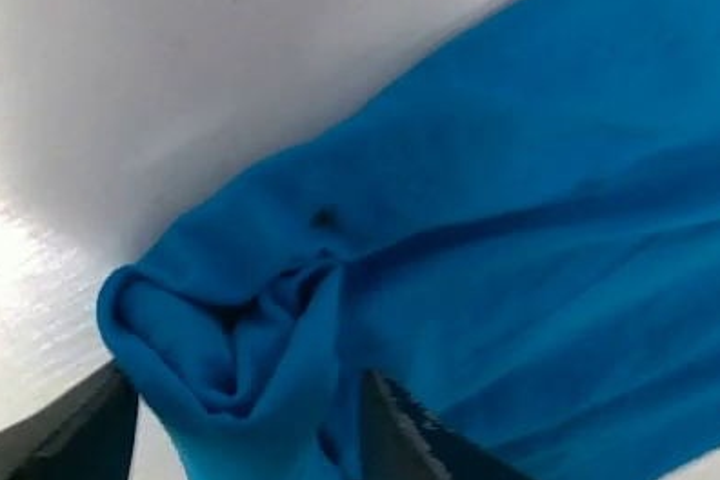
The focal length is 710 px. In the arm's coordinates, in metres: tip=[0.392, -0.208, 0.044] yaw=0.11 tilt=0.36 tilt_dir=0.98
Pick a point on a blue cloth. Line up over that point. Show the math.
Blue cloth: pixel (584, 226)
Where the gripper would land: (249, 380)
Gap right in the image ≈ 0.087 m
Gap up in the image ≈ 0.016 m
Image right, in the arm's axes = (cos(yaw), sin(yaw)) = (cos(0.11), sin(0.11)) = (0.994, 0.110)
Image up, in the arm's axes = (-sin(yaw), cos(yaw)) = (-0.110, 0.994)
Move = gap right · image right + gap up · image up = 0.087 · (0.994, 0.110) + 0.016 · (-0.110, 0.994) = (0.085, 0.025) m
Goal = tip + move = (0.392, -0.208) + (0.085, 0.025) = (0.477, -0.183) m
Distance to move = √(0.085² + 0.025²) = 0.089 m
Lined up already (within 0.02 m)? 0.089 ≥ 0.02, so no
